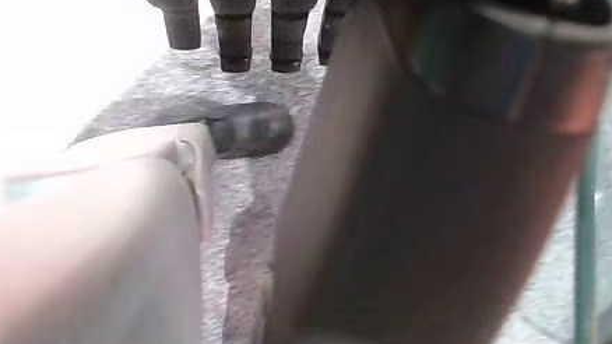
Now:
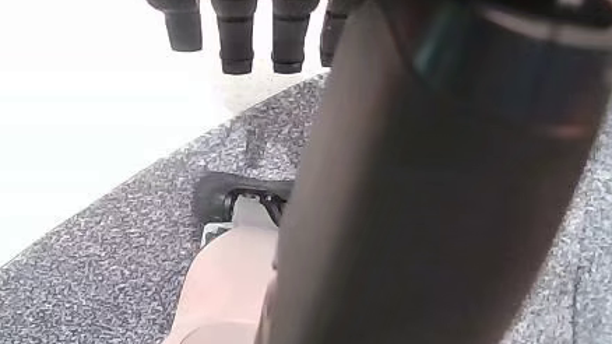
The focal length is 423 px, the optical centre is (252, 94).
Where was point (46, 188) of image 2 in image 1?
out of view
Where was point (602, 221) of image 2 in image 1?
hidden
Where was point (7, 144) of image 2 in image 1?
out of view
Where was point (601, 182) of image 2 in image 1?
hidden
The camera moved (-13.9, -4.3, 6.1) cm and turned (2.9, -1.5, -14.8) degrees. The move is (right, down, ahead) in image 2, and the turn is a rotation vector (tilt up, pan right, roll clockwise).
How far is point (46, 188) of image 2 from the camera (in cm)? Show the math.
Match in image 1: out of view, so can't triangulate
Depth ≈ 48.6 cm
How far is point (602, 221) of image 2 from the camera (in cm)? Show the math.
Match in image 1: hidden, so can't triangulate
Depth ≈ 48.2 cm
